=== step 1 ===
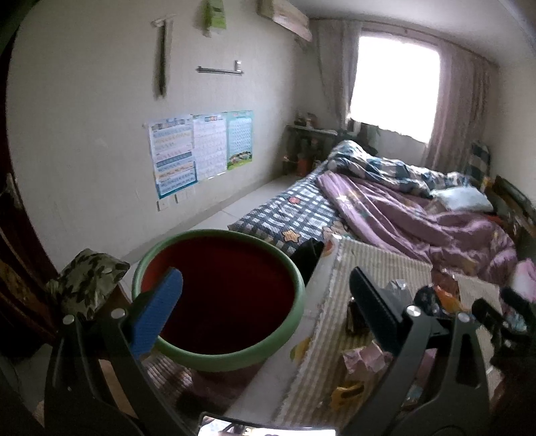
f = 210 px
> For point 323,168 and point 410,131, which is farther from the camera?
Point 410,131, it's more distant.
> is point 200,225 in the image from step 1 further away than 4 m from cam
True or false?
False.
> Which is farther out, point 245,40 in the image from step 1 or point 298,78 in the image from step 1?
Point 298,78 in the image from step 1 is further away.
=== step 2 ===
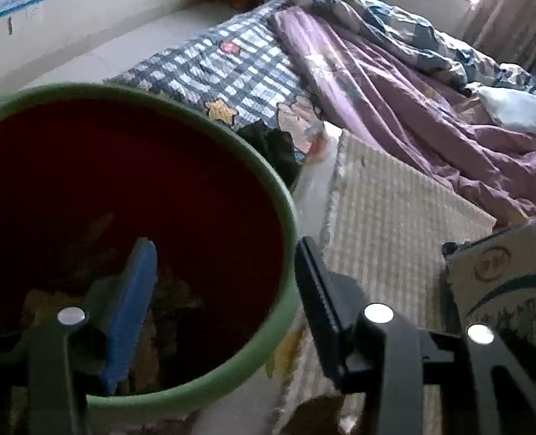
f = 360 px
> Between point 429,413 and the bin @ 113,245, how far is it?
I get 0.33 m.
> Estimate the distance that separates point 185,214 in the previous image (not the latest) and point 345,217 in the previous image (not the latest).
About 1.30 m apart.
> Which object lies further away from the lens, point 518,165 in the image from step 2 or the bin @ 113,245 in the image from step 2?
That would be point 518,165 in the image from step 2.
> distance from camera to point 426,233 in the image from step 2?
I'd say 0.38 m.
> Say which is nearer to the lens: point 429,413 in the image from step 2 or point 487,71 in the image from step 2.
Looks like point 429,413 in the image from step 2.
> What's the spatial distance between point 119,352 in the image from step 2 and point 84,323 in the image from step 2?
Roughly 0.01 m in a straight line.
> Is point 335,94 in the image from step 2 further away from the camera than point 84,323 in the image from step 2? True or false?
True.
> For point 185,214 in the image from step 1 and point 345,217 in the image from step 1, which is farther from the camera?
Point 185,214 in the image from step 1 is deeper.
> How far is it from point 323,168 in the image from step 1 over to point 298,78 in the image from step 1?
Straight line: 1.65 m.
